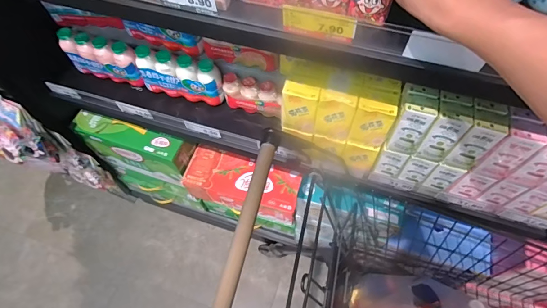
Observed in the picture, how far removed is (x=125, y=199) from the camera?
1.404 meters

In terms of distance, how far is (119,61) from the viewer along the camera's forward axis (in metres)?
0.764

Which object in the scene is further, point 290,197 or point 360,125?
point 290,197

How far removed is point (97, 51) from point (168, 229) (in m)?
0.855

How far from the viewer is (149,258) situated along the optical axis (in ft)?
4.321

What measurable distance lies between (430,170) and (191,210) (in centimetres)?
92.9

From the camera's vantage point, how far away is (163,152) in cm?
89.7

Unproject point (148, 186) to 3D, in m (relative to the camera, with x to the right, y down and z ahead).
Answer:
(-0.463, 0.121, 1.191)

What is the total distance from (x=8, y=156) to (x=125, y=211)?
2.066 ft

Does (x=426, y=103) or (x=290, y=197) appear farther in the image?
(x=290, y=197)

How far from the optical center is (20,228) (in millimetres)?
1330

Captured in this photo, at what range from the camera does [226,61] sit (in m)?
0.747

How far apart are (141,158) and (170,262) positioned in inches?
21.44

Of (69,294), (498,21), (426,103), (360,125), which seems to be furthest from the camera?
(69,294)

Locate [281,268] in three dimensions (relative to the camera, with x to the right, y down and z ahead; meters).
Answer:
(0.031, 0.448, 1.260)

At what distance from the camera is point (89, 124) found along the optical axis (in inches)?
37.34

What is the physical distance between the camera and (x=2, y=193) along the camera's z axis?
1.375 m

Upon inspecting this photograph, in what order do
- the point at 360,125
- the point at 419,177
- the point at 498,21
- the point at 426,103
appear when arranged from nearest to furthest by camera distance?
the point at 498,21 → the point at 426,103 → the point at 360,125 → the point at 419,177

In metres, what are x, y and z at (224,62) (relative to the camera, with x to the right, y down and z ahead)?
(-0.114, -0.212, 0.749)

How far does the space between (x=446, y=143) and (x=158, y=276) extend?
116.4 cm

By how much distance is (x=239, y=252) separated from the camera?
0.461 meters

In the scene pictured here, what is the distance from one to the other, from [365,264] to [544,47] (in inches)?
31.80

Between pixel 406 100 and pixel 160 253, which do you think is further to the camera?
pixel 160 253
